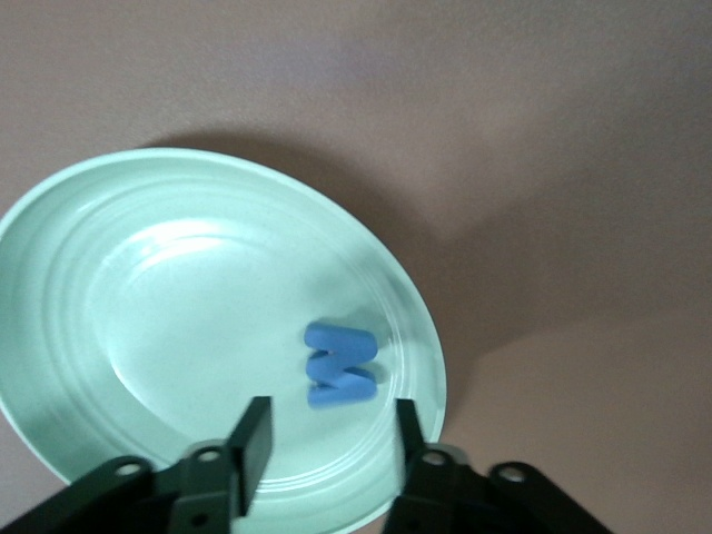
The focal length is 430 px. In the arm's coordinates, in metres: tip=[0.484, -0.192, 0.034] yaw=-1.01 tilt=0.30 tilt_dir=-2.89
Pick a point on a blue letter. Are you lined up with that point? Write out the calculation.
Blue letter: at (342, 365)
Going straight down, the gripper lands at: (342, 386)
Error right in the image ≈ 0.000 m
Error up in the image ≈ 0.011 m
Image right, in the arm's axes = (cos(yaw), sin(yaw)) = (cos(-1.01), sin(-1.01)) = (0.532, -0.847)
Image up, in the arm's axes = (-sin(yaw), cos(yaw)) = (0.847, 0.532)
Move = error right × image right + error up × image up = 0.000 × (0.532, -0.847) + 0.011 × (0.847, 0.532) = (0.009, 0.006) m
Target = tip + move = (0.484, -0.192) + (0.009, 0.006) = (0.493, -0.186) m
Length of the move = √(0.009² + 0.006²) = 0.011 m
Lined up (within 0.02 m)? 0.011 < 0.02, so yes
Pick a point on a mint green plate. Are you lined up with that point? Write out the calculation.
Mint green plate: at (168, 335)
Going straight down, the gripper lands at: (342, 386)
Error right in the image ≈ -0.081 m
Error up in the image ≈ 0.019 m
Image right, in the arm's axes = (cos(yaw), sin(yaw)) = (cos(-1.01), sin(-1.01)) = (0.532, -0.847)
Image up, in the arm's axes = (-sin(yaw), cos(yaw)) = (0.847, 0.532)
Move = error right × image right + error up × image up = -0.081 × (0.532, -0.847) + 0.019 × (0.847, 0.532) = (-0.027, 0.079) m
Target = tip + move = (0.484, -0.192) + (-0.027, 0.079) = (0.457, -0.113) m
Length of the move = √((-0.027)² + 0.079²) = 0.083 m
Lined up (within 0.02 m)? 0.083 ≥ 0.02, so no
